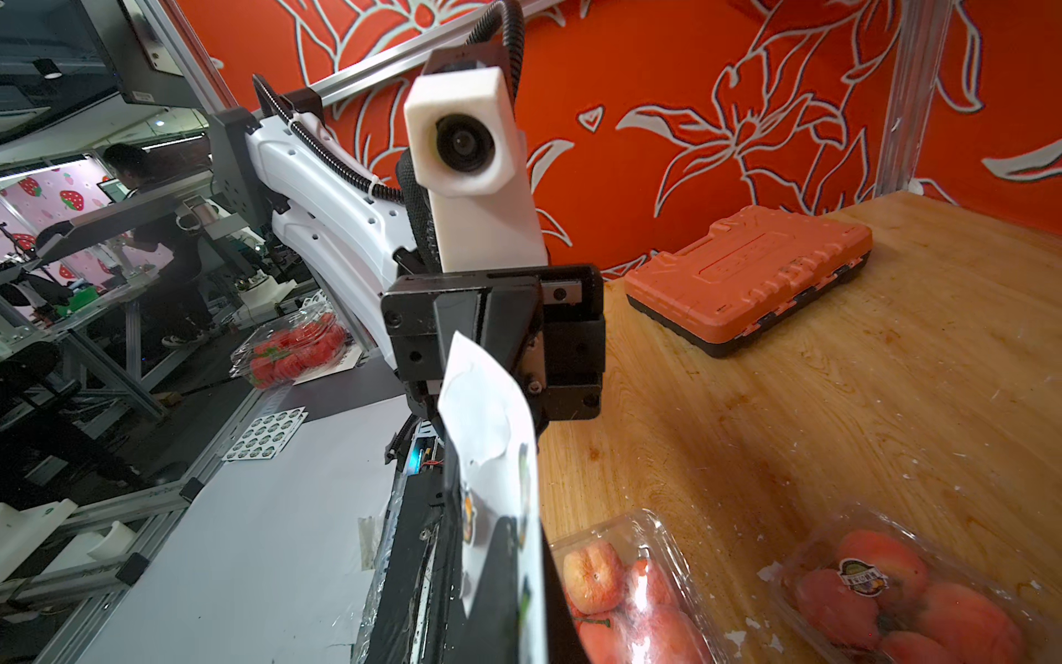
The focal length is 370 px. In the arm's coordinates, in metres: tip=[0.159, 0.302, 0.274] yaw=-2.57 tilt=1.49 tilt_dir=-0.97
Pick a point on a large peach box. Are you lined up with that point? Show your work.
Large peach box: at (626, 580)
Going straight down, the gripper lands at: (522, 535)
Error right in the image ≈ 0.014 m
Error up in the image ≈ 0.079 m, ignoring height (the point only appears below the landing spot because of the viewpoint)
Image right, in the arm's axes = (cos(yaw), sin(yaw)) = (cos(-2.57), sin(-2.57)) = (-0.841, -0.541)
Image up, in the arm's axes = (-sin(yaw), cos(yaw)) = (0.541, -0.841)
Move = error right × image right + error up × image up = 0.014 × (-0.841, -0.541) + 0.079 × (0.541, -0.841) = (0.031, -0.074) m
Target = tip + move = (0.159, 0.302) + (0.031, -0.074) = (0.190, 0.228) m
Length of the move = √(0.031² + (-0.074)²) = 0.080 m
Lined up (within 0.02 m)? 0.080 ≥ 0.02, so no
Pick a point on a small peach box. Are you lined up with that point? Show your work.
Small peach box: at (896, 598)
Going straight down, the gripper lands at: (522, 535)
Error right in the image ≈ 0.171 m
Error up in the image ≈ 0.060 m, ignoring height (the point only appears below the landing spot because of the viewpoint)
Image right, in the arm's axes = (cos(yaw), sin(yaw)) = (cos(-2.57), sin(-2.57)) = (-0.841, -0.541)
Image up, in the arm's axes = (-sin(yaw), cos(yaw)) = (0.541, -0.841)
Move = error right × image right + error up × image up = 0.171 × (-0.841, -0.541) + 0.060 × (0.541, -0.841) = (-0.111, -0.143) m
Target = tip + move = (0.159, 0.302) + (-0.111, -0.143) = (0.048, 0.159) m
Length of the move = √((-0.111)² + (-0.143)²) = 0.181 m
Lined up (within 0.02 m)? 0.181 ≥ 0.02, so no
